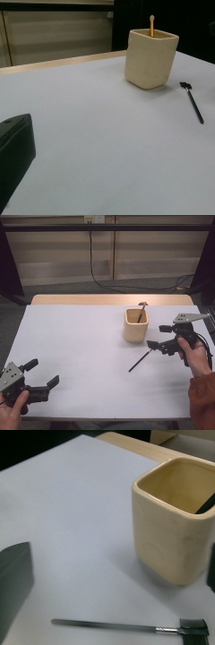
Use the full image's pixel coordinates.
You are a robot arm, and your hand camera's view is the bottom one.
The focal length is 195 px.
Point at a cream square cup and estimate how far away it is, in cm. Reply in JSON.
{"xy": [184, 517], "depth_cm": 14.9}
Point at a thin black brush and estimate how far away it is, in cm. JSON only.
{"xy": [130, 626], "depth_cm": 20.3}
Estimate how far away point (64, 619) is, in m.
0.22
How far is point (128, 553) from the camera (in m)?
0.27
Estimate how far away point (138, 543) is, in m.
0.23
